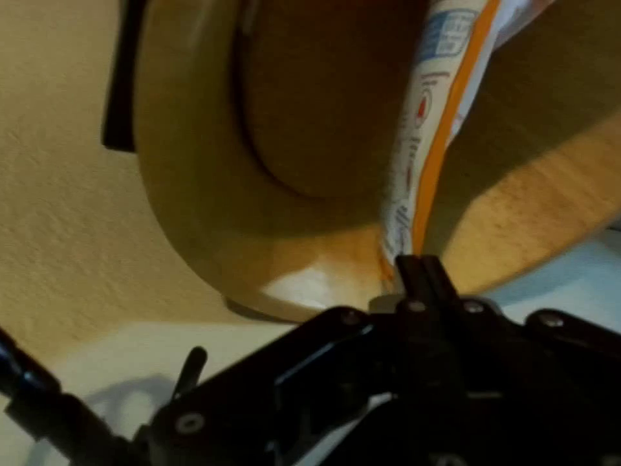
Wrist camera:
Of the surface at (x=253, y=211) and the surface at (x=72, y=121), which is a longer way from the camera? The surface at (x=72, y=121).
Of the surface at (x=156, y=107) and the surface at (x=83, y=393), which is a longer way from the camera? The surface at (x=83, y=393).
Of the surface at (x=251, y=175) and the surface at (x=79, y=47), which is a longer way from the camera? The surface at (x=79, y=47).
How much distance separates the camera from the surface at (x=323, y=272) in inches? 11.6in.
Estimate the true distance between the surface at (x=83, y=393) and the surface at (x=323, y=272). Answer in inches. 5.6in.
Any idea how far the surface at (x=79, y=47) is from the surface at (x=251, y=175) in inches? 9.7in.
